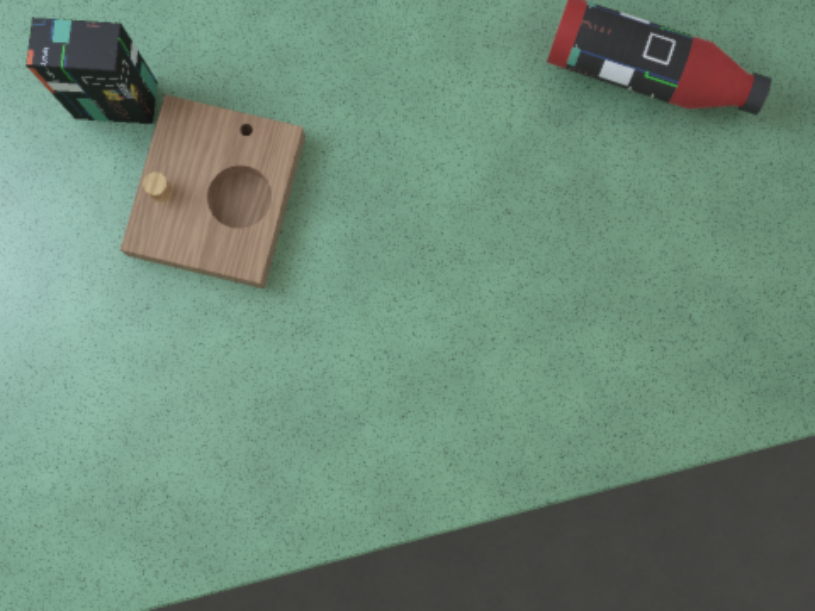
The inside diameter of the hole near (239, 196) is 0.05 m.
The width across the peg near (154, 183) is 0.02 m.
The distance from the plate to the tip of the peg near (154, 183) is 0.02 m.
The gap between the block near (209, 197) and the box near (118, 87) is 0.01 m.
